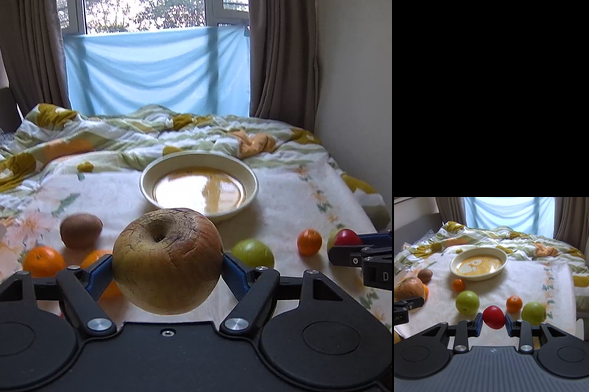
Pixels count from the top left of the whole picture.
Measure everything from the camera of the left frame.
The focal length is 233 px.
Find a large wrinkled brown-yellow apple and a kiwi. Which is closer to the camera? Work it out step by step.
Large wrinkled brown-yellow apple: pixel (167, 261), depth ≈ 11.3 cm
Kiwi: pixel (81, 230), depth ≈ 30.1 cm
Depths: 11.3 < 30.1
Answer: large wrinkled brown-yellow apple
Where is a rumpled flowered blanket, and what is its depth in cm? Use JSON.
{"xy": [106, 137], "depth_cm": 98.1}
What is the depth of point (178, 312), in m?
0.12
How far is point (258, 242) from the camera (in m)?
0.25
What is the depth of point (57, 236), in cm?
33.6
